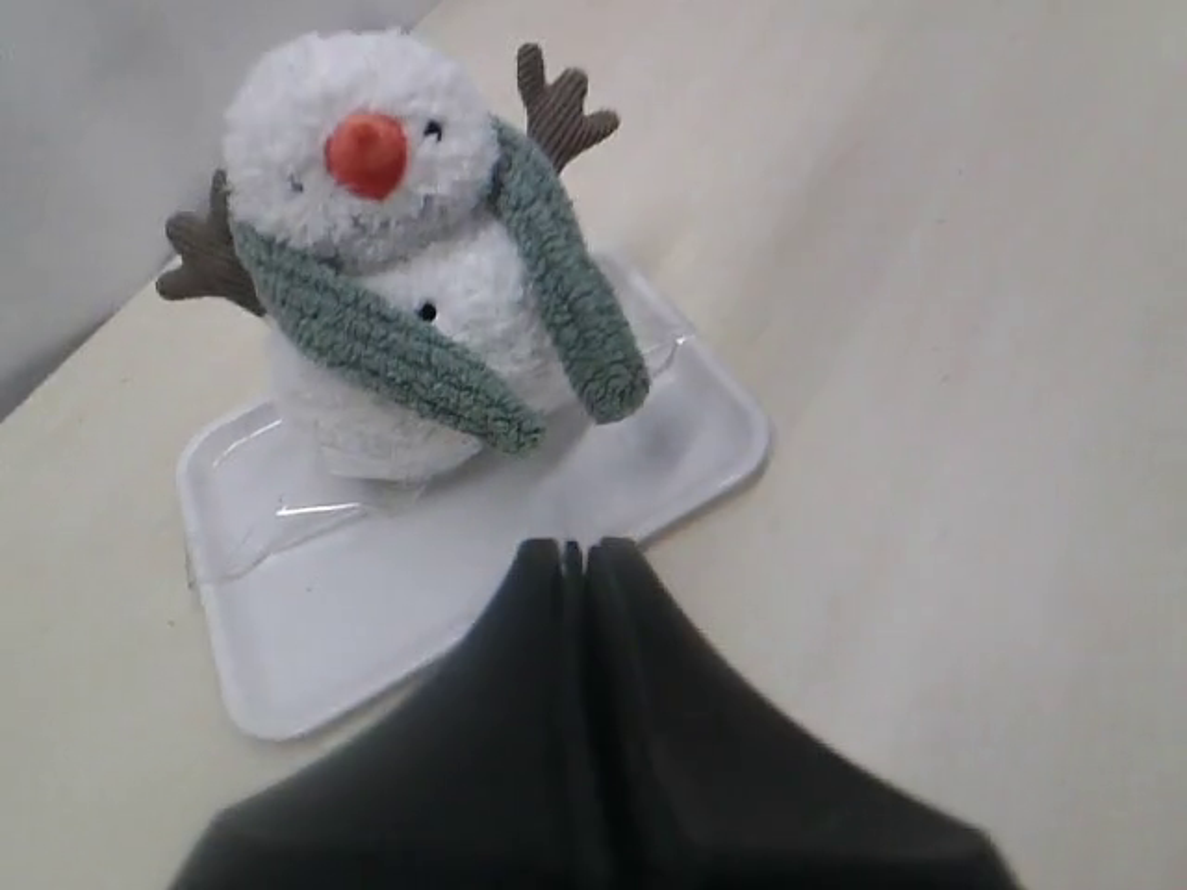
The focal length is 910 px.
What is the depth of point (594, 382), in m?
0.346
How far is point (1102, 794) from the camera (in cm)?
29.4
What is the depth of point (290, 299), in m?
0.361
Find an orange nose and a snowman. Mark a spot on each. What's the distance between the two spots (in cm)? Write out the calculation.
Orange nose: pixel (368, 143), depth ≈ 34.1 cm
Snowman: pixel (442, 310), depth ≈ 36.9 cm
Difference in the image plane ≈ 6.3 cm
Depth difference = 36.9 − 34.1 = 2.8 cm
Distance = √(difference in the image plane² + depth difference²) = √(6.3² + 2.8²) = 6.9 cm
